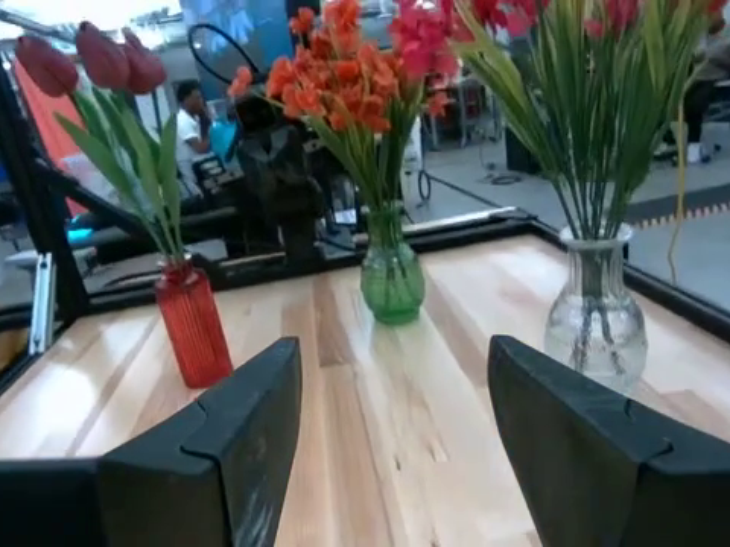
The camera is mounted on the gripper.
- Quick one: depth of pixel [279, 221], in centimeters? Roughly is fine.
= 75
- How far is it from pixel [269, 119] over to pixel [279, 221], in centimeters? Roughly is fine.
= 21
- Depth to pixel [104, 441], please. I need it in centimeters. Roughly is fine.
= 43
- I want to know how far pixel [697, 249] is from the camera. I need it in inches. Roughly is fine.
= 112
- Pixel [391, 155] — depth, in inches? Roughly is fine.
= 20
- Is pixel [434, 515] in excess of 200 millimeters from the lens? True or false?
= True
